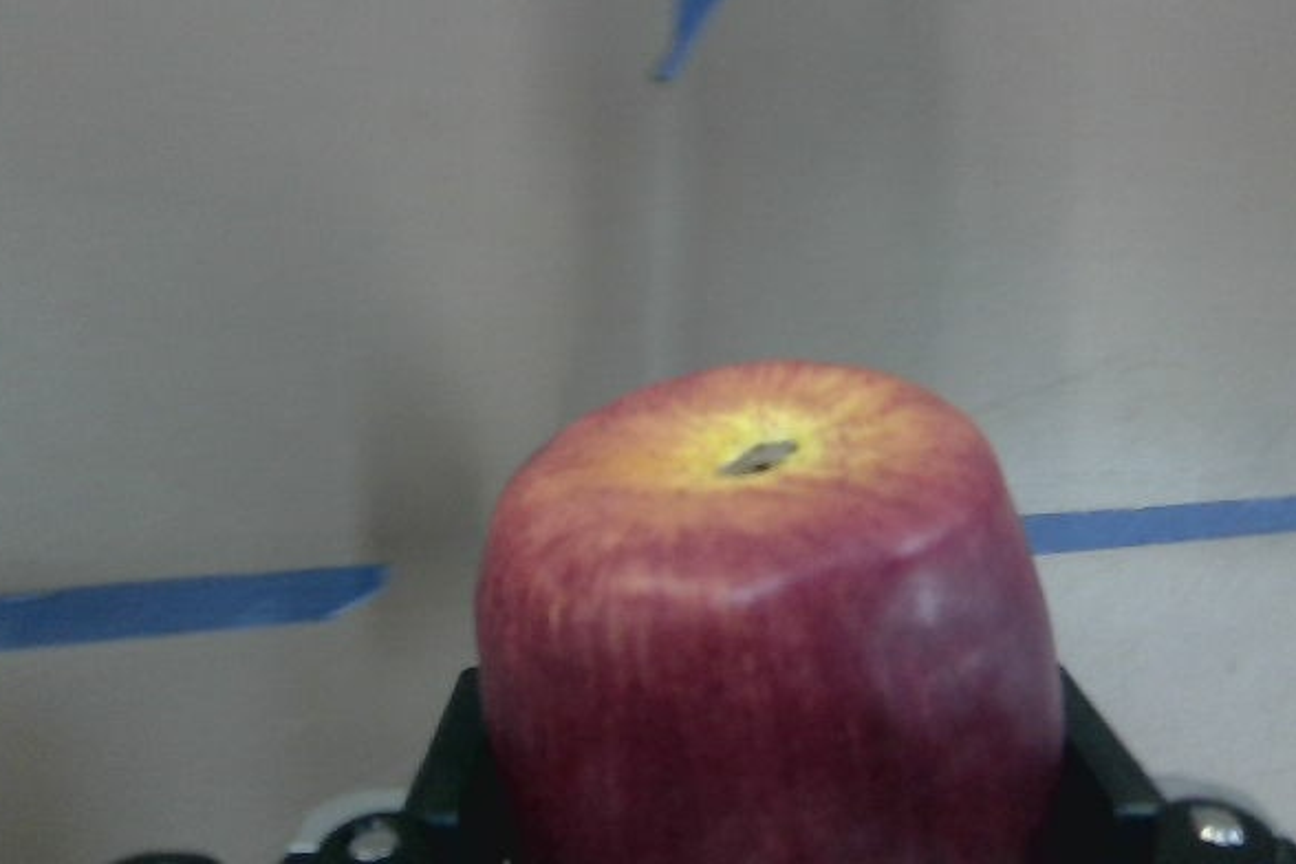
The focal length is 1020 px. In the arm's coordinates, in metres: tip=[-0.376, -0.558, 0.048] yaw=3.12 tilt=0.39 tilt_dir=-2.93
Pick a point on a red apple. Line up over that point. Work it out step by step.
Red apple: pixel (768, 649)
Where the gripper would land: (757, 705)
Offset right in the image ≈ -0.018 m
Offset up in the image ≈ 0.024 m
Image right, in the arm's axes = (cos(yaw), sin(yaw)) = (cos(3.12), sin(3.12)) = (-1.000, 0.022)
Image up, in the arm's axes = (-sin(yaw), cos(yaw)) = (-0.022, -1.000)
Move = offset right · image right + offset up · image up = -0.018 · (-1.000, 0.022) + 0.024 · (-0.022, -1.000) = (0.017, -0.024) m
New position = tip + move = (-0.376, -0.558) + (0.017, -0.024) = (-0.359, -0.582) m
Length of the move = √(0.017² + (-0.024)²) = 0.029 m
Lined up already (within 0.02 m)? 0.029 ≥ 0.02, so no
